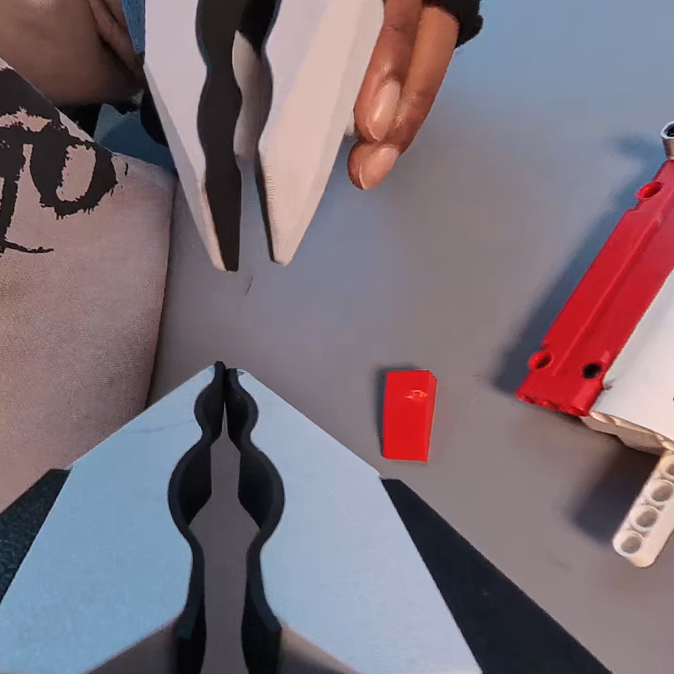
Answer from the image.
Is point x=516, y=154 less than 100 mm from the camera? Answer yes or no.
No

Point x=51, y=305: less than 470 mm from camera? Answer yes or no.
Yes

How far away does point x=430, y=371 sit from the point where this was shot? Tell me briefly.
Maybe 220 mm.

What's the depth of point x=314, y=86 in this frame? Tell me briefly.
Roughly 142 mm from the viewpoint.

